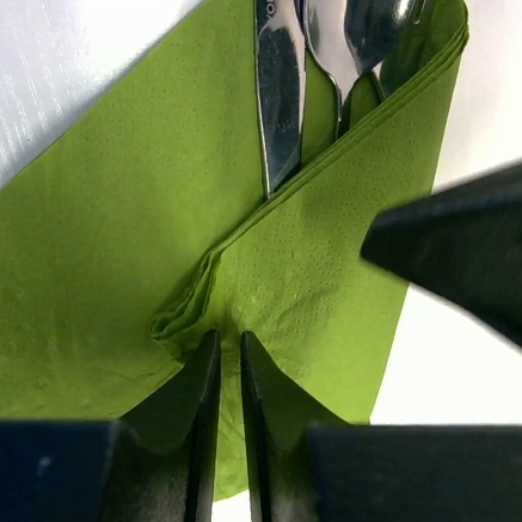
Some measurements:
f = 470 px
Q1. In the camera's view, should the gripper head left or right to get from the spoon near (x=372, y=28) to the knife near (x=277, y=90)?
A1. left

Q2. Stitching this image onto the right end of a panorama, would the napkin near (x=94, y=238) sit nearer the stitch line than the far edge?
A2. yes

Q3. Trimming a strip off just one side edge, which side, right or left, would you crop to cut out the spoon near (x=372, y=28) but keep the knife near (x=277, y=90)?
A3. right

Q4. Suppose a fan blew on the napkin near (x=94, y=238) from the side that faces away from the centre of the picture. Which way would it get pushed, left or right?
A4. right

